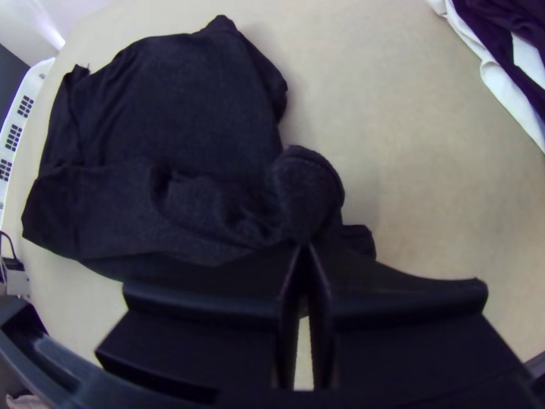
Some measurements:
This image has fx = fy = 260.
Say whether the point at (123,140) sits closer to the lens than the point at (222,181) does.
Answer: no
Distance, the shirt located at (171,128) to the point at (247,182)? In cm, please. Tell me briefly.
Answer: About 11.3 cm.
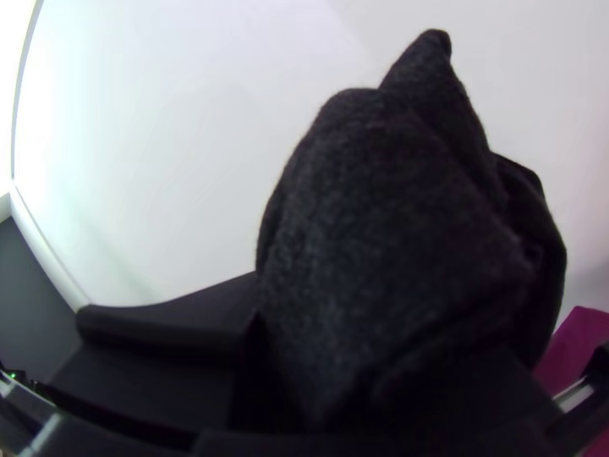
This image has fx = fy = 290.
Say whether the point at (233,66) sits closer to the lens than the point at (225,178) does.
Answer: yes
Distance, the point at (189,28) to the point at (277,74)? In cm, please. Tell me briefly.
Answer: About 14.7 cm.
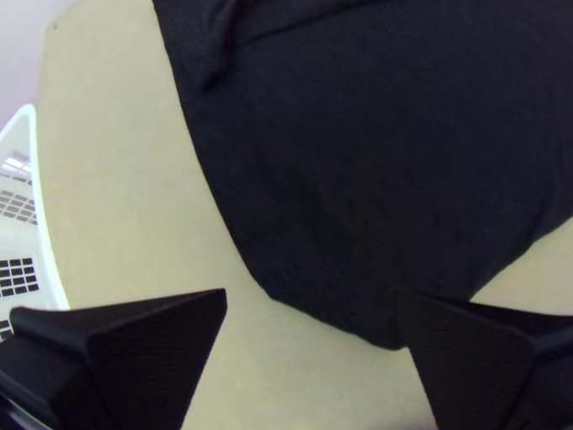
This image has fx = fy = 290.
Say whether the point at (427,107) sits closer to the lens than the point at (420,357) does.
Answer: no
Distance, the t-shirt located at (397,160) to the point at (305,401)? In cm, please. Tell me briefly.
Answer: About 19.8 cm.
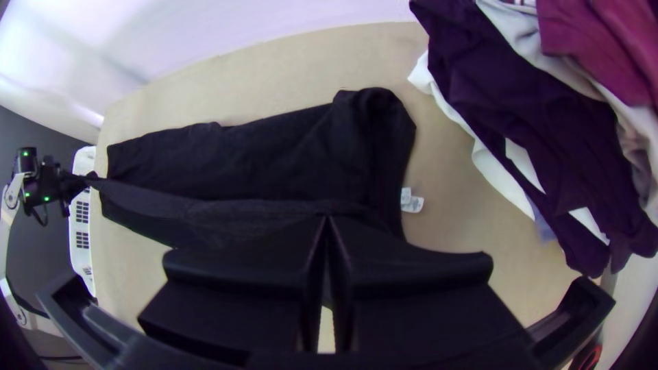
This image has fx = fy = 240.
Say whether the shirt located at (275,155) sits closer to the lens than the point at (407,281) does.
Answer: no
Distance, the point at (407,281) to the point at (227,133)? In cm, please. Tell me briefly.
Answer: About 29.9 cm.
